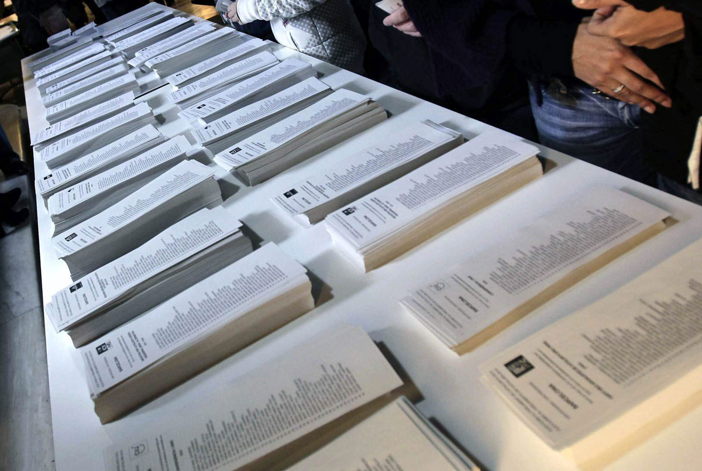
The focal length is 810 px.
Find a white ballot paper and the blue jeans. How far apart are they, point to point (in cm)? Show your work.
White ballot paper: pixel (527, 262), depth ~ 78.4 cm
Blue jeans: pixel (591, 129), depth ~ 107.9 cm
Offset across the image ~ 22.6 cm
Depth offset = 107.9 - 78.4 = 29.5 cm
Straight-line distance = sqrt(offset across the image**2 + depth offset**2) = sqrt(22.6**2 + 29.5**2) = 37.2 cm
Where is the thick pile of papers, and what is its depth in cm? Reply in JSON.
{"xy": [269, 409], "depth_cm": 72.9}
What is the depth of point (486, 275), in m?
0.78
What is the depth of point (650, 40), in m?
0.90
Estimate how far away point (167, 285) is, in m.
0.91
